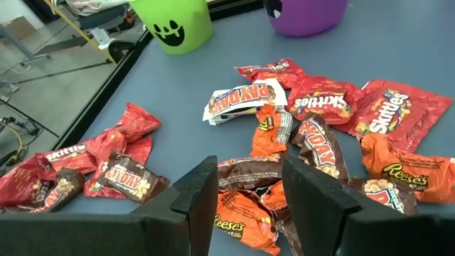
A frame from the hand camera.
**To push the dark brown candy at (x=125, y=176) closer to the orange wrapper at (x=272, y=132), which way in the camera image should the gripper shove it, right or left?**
right

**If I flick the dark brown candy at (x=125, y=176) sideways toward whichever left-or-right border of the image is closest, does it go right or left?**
left

